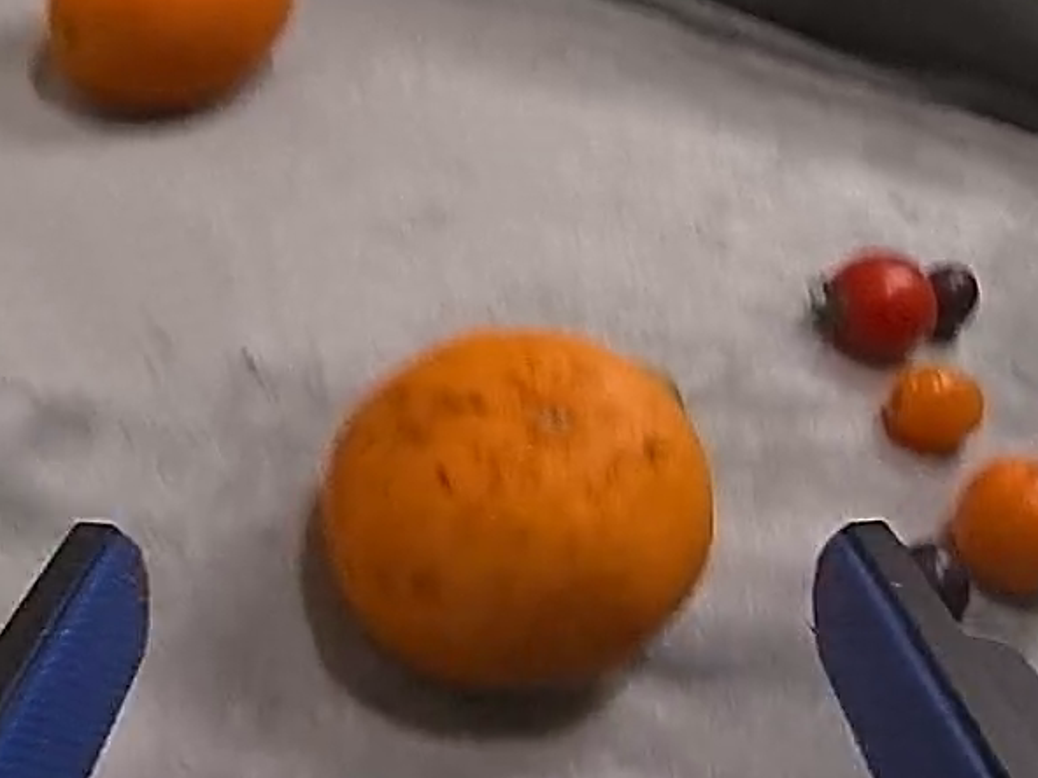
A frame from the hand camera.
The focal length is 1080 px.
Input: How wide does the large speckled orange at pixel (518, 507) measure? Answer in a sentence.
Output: For the large speckled orange at pixel (518, 507), the width is 71 mm.
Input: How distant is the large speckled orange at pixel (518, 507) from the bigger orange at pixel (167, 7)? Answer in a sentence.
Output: Measured point to point, the bigger orange at pixel (167, 7) and the large speckled orange at pixel (518, 507) are 179 mm apart.
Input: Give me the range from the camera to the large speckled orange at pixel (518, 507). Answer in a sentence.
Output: In this image, the depth of the large speckled orange at pixel (518, 507) is roughly 174 mm.
